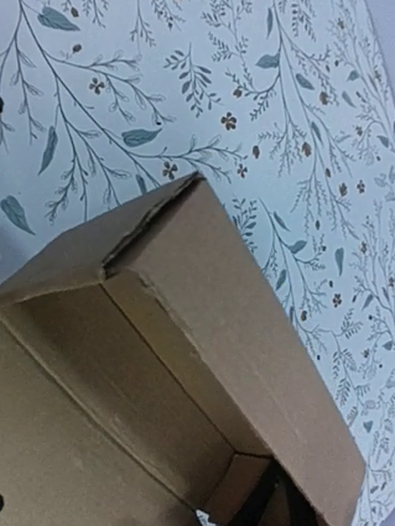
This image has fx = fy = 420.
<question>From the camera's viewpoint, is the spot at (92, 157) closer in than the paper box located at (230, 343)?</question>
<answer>No</answer>
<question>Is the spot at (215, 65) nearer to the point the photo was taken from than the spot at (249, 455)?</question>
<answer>No</answer>
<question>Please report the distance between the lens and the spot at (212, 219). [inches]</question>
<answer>Approx. 5.3 in</answer>
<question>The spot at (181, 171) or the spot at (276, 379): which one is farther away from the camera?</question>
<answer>The spot at (181, 171)</answer>
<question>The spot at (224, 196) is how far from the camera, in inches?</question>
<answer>Approx. 14.2 in</answer>
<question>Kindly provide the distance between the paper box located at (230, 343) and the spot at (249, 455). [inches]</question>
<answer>Approx. 6.0 in</answer>
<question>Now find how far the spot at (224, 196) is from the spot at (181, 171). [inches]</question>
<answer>Approx. 1.9 in</answer>
